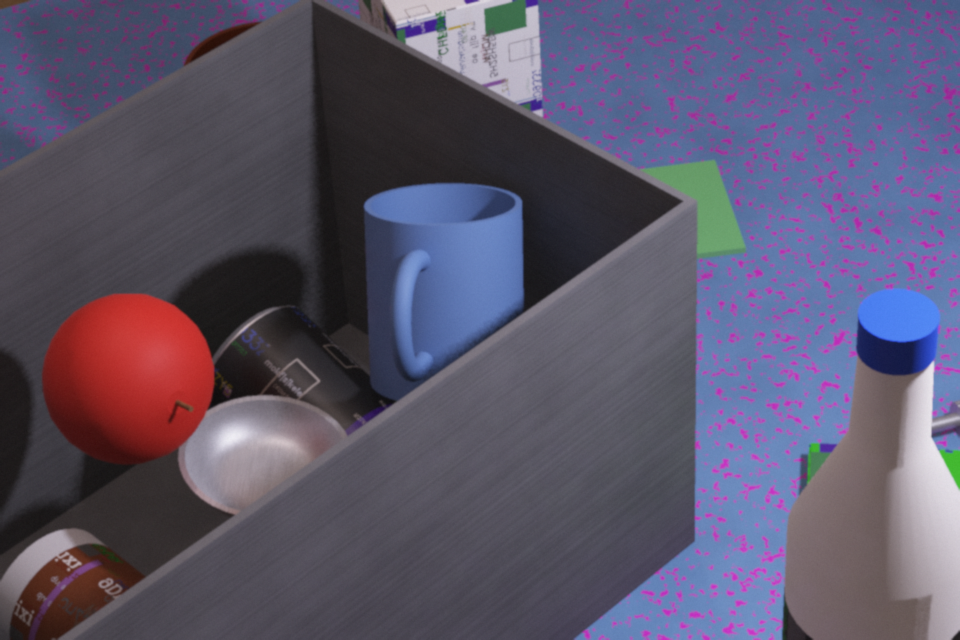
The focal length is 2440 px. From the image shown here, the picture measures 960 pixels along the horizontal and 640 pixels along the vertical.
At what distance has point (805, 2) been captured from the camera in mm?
1609

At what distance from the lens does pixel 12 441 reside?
122.6 centimetres

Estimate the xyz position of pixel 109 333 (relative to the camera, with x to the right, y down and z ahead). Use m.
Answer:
(-0.166, 0.006, 1.093)

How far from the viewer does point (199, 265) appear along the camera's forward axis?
1269mm

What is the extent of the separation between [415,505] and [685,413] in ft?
0.614

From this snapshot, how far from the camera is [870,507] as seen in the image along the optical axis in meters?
0.947

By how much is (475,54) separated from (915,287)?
29.9cm

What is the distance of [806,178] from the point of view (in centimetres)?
146.6

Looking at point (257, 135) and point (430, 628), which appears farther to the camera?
point (257, 135)

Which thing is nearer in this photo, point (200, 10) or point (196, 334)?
point (196, 334)

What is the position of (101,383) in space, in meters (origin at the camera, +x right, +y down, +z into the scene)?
(-0.169, 0.028, 1.087)

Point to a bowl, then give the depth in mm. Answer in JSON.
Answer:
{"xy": [253, 448], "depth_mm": 1162}

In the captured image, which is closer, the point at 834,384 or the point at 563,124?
the point at 834,384

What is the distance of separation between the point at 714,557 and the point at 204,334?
0.294 meters

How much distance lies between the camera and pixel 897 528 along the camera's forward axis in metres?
0.948

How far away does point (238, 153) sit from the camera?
4.108 ft

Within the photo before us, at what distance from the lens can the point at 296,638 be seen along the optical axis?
3.360 feet

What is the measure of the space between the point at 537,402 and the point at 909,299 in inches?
8.48
